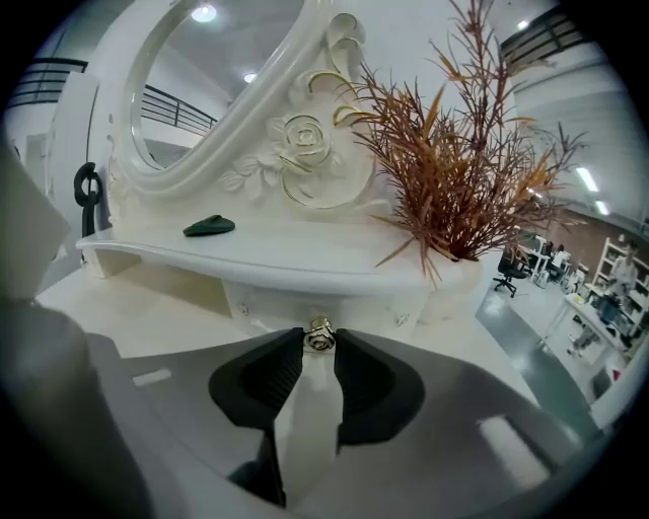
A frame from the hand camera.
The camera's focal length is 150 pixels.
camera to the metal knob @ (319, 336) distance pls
around 0.102 metres
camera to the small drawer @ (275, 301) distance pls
around 0.110 metres
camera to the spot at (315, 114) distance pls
around 0.142 metres
